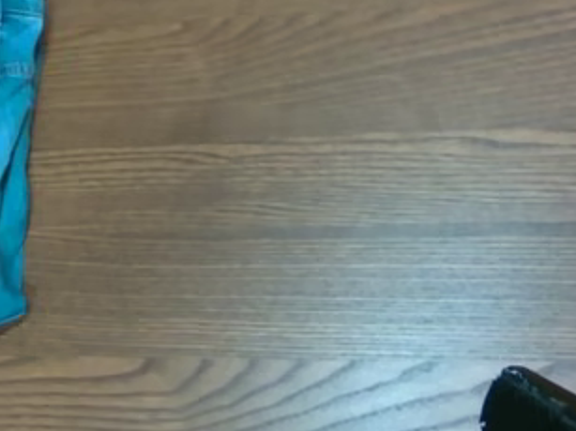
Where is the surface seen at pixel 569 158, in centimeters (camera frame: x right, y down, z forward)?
(19.3, -4.1, 45.2)

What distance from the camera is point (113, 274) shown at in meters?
0.42

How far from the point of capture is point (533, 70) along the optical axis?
48.0 cm

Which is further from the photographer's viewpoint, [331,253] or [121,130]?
[121,130]

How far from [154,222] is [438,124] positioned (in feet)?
0.72

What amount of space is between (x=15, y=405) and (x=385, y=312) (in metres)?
0.25

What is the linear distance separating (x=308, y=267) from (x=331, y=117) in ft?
0.39

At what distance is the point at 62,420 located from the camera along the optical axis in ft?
1.27

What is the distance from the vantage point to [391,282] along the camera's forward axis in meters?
0.42

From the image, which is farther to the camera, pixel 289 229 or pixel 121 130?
pixel 121 130

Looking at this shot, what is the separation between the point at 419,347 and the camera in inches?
15.91

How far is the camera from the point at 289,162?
1.493ft

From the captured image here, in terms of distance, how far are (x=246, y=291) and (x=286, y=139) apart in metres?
0.12

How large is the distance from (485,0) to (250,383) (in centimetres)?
35.3

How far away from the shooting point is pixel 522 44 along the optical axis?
19.29 inches

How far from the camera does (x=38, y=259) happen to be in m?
0.43

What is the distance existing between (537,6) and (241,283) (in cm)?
32.3

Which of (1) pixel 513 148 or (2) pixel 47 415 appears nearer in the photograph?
(2) pixel 47 415

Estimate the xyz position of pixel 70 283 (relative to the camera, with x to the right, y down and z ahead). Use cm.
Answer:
(-15.6, 4.9, 42.2)

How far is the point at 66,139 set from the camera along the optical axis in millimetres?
468

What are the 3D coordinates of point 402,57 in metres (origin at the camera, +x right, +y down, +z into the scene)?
(0.088, -0.125, 0.489)
